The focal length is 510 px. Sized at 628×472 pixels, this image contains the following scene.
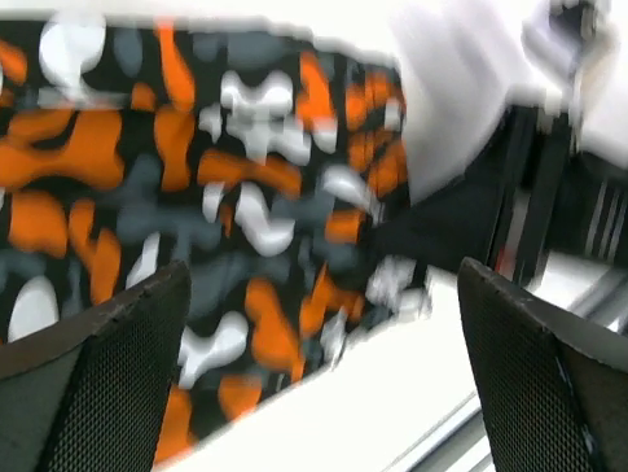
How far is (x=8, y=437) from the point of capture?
0.066 metres

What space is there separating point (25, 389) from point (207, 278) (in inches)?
7.68

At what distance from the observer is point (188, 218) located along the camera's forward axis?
265 millimetres

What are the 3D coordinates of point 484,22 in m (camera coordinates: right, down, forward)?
(0.119, -0.149, 0.335)

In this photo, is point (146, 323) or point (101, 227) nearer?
point (146, 323)

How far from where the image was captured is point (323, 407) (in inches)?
12.77

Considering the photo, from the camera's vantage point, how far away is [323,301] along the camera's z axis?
0.951ft

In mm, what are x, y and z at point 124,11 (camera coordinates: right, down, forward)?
(-108, -128, 278)

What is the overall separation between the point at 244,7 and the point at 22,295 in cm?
20.0

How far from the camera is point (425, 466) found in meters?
0.343

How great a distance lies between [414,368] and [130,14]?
11.14 inches

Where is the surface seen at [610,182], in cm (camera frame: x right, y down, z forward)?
(13.6, -2.5, 22.2)

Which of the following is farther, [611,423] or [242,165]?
[242,165]

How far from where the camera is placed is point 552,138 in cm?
23.0

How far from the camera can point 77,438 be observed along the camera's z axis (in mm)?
84

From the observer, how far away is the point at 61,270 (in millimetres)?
246

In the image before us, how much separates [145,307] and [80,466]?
0.118 feet

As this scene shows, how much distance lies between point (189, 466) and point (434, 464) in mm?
163

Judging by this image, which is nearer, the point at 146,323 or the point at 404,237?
the point at 146,323

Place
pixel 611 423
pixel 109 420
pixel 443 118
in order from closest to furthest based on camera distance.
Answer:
pixel 611 423 < pixel 109 420 < pixel 443 118

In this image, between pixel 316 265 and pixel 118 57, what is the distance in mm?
148

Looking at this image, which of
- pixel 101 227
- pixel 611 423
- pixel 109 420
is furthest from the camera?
pixel 101 227

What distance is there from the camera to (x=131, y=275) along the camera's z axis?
256mm
